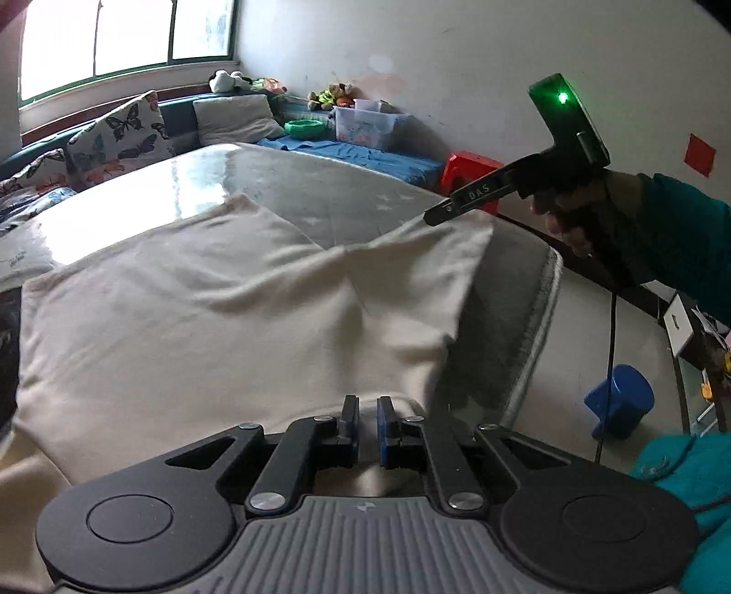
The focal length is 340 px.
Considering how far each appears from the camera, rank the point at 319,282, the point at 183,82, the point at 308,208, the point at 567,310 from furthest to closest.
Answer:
the point at 183,82, the point at 567,310, the point at 308,208, the point at 319,282

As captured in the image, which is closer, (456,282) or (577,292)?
(456,282)

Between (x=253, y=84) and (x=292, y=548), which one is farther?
(x=253, y=84)

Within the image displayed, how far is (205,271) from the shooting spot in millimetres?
260

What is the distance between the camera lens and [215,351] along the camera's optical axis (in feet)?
0.63

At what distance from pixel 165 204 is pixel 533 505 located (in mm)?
490

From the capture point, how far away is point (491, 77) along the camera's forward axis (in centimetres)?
146.0

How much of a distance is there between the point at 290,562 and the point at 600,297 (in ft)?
6.83

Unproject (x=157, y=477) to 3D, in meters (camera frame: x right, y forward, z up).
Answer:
(-0.047, 0.060, -0.036)

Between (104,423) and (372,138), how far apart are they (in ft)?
6.73

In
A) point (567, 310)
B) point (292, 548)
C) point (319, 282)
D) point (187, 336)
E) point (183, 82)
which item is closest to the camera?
point (292, 548)

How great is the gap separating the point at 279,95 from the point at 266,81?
213 mm

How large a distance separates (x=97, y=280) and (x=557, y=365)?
1383 millimetres

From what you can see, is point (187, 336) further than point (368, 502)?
Yes

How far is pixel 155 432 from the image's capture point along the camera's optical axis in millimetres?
143

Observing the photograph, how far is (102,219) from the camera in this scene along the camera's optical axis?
0.34 meters

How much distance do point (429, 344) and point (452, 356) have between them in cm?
4.2

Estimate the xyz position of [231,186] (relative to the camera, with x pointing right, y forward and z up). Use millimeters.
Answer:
(-195, 437, 195)

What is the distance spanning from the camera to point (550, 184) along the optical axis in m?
0.22

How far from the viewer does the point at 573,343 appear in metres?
1.27

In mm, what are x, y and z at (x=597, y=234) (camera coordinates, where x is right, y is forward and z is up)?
(197, 231, 73)

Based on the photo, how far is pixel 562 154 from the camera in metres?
0.20

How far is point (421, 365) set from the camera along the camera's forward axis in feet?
0.59
